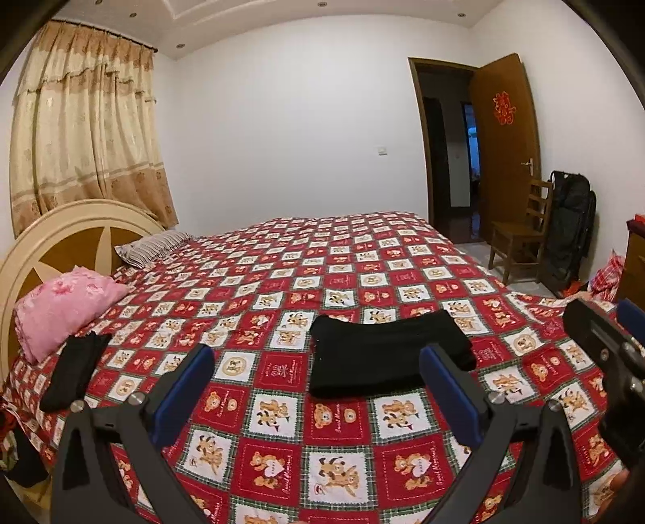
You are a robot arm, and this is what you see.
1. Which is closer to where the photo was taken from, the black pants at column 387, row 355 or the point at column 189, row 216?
The black pants at column 387, row 355
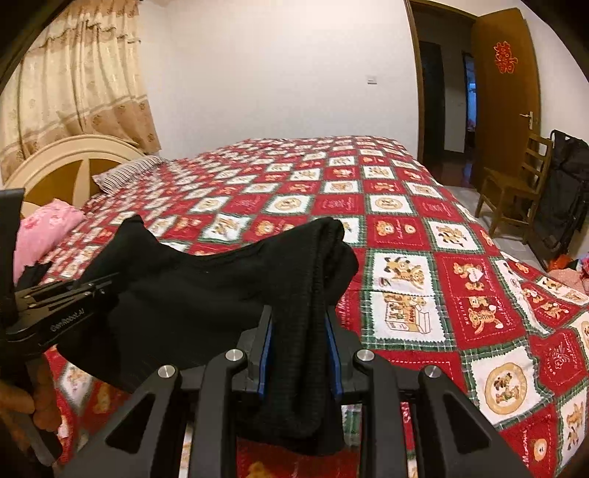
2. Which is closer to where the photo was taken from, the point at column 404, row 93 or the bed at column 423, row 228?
The bed at column 423, row 228
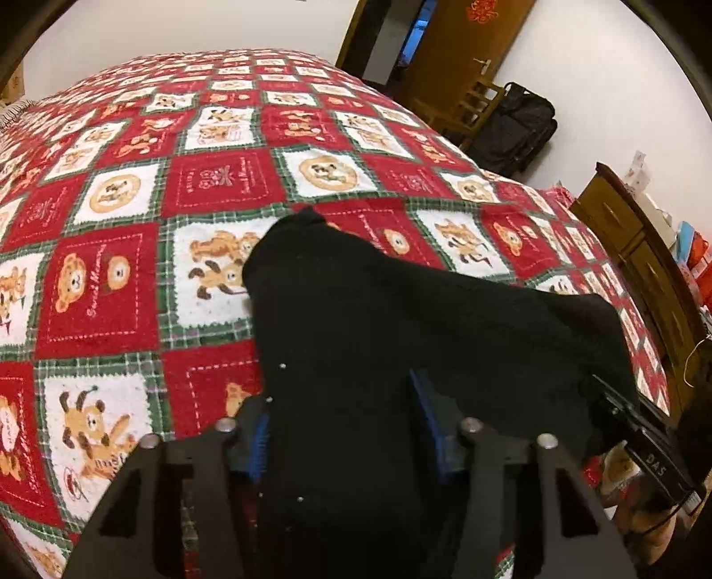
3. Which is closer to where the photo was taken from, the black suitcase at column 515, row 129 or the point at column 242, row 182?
The point at column 242, row 182
